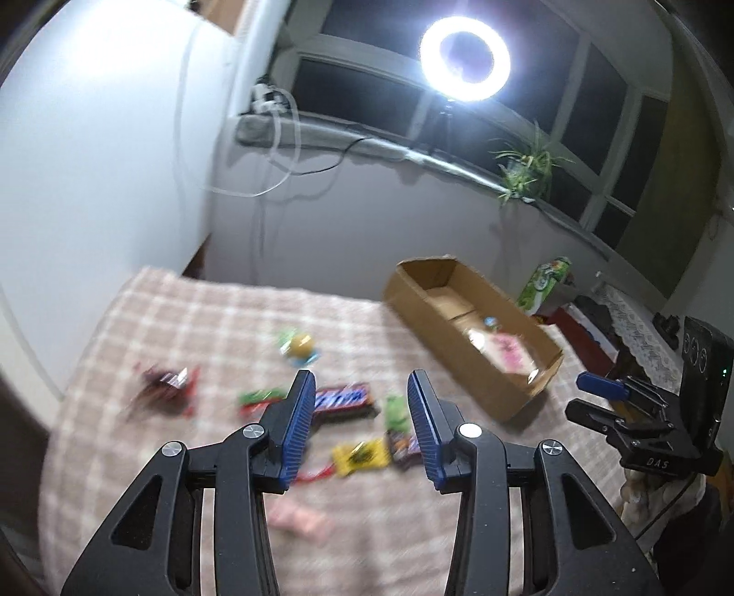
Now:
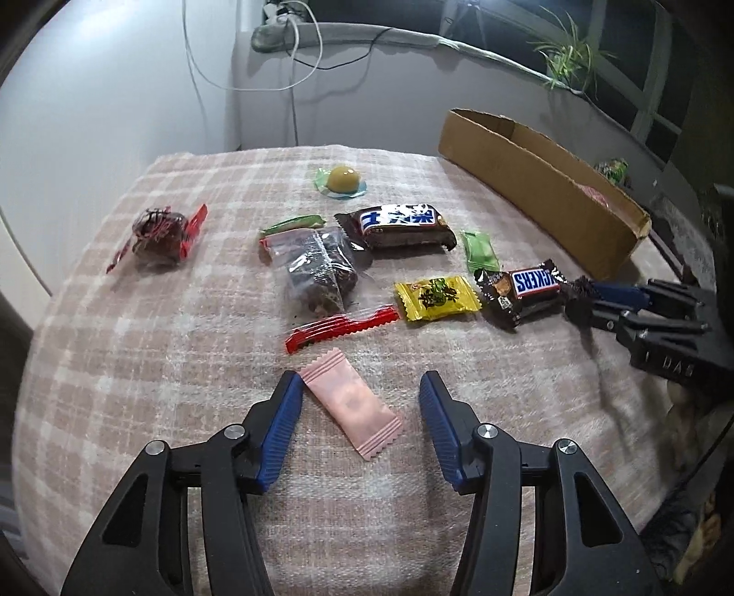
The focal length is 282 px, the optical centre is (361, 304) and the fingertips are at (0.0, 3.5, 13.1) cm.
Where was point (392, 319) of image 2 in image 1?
[329, 474]
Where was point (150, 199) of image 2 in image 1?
[142, 328]
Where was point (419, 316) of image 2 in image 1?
[347, 470]
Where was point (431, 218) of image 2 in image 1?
[361, 398]
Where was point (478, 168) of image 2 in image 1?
[413, 321]
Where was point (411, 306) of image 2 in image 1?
[343, 465]
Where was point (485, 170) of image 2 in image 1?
[418, 325]
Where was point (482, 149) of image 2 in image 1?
[418, 309]
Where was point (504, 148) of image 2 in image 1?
[434, 316]
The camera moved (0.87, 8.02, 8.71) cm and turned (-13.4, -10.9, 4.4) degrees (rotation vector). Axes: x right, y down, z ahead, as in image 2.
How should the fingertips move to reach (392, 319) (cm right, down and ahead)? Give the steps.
Same point in image 1: (329, 474)
Lens distortion: too large to triangulate
Estimated depth: about 13.5 cm
Right of the camera = (x - centre x) * depth / focal length = (392 - 361) * 13.5 / 282 = 1.5 cm
Down from the camera = (y - centre y) * depth / focal length = (319 - 304) * 13.5 / 282 = 0.7 cm
Offset = (right, down, depth) - fingertips = (1.5, 0.7, 13.5) - (0.0, 3.5, 13.1) = (1.5, -2.8, 0.4) cm
If I closed now, would that point be between the fingertips? no
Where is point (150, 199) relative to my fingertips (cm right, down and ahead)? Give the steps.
Same point in image 1: (142, 328)
Lens distortion: too large to triangulate
Estimated depth: about 20.0 cm
Right of the camera: about -20.2 cm
Down from the camera: about -10.1 cm
Offset = (right, down, depth) - fingertips = (-20.2, -10.1, 20.0) - (0.0, 3.5, 13.1) = (-20.2, -13.6, 6.9) cm
If I closed now, would that point be between the fingertips? no
